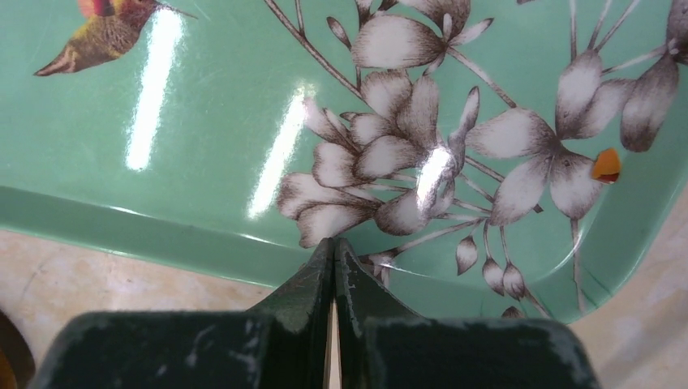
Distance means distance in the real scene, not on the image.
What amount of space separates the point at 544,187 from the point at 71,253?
216mm

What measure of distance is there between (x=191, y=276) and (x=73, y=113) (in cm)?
8.6

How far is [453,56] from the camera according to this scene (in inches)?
4.83

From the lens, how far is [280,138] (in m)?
0.14

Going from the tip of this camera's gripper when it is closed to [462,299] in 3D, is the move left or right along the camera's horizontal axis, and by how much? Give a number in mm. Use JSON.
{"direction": "right", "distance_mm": 54}

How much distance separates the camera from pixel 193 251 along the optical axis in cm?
14.8

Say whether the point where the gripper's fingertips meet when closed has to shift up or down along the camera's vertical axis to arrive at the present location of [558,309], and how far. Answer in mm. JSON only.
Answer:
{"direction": "down", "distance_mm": 25}

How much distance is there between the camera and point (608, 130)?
0.13 meters

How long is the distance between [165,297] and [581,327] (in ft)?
0.66

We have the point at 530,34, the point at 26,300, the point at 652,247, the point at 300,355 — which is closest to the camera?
the point at 300,355

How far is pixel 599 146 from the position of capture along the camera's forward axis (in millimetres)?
129

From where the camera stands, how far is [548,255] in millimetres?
145

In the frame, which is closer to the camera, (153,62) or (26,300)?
(153,62)

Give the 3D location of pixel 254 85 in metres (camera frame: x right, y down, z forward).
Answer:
(-0.034, -0.042, 0.132)

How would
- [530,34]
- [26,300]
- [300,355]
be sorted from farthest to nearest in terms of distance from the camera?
[26,300] → [530,34] → [300,355]

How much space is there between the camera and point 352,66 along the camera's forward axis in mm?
126

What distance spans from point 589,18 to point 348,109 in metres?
0.09

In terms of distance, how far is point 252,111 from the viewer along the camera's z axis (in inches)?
5.31

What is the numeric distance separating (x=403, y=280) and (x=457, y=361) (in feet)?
0.41

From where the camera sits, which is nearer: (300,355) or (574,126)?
(300,355)

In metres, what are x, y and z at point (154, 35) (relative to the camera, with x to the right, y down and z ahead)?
(-0.070, -0.060, 0.128)

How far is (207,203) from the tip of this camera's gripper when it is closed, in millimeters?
58

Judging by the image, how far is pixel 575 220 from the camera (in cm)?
13.9

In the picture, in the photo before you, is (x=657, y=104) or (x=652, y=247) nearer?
(x=657, y=104)

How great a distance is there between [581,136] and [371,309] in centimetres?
10.7

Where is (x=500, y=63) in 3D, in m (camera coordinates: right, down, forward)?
(0.055, -0.047, 0.122)

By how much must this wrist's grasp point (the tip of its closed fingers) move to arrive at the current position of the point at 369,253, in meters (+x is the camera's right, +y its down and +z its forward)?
(0.015, 0.004, 0.003)
